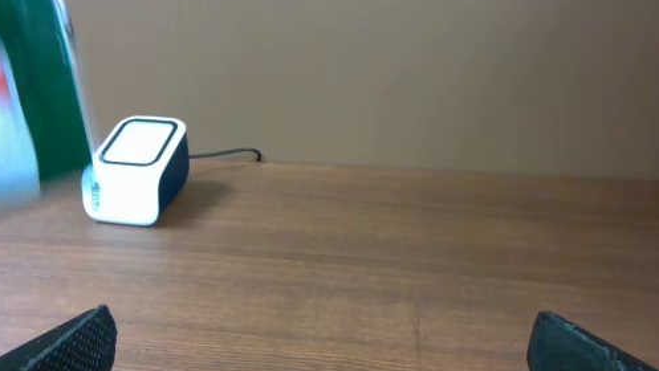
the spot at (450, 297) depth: 0.388 m
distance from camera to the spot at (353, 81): 0.583 m
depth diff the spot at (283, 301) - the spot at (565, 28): -0.170 m
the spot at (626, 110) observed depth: 0.589 m
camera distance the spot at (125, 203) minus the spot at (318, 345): 0.127 m
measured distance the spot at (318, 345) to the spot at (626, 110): 0.538 m
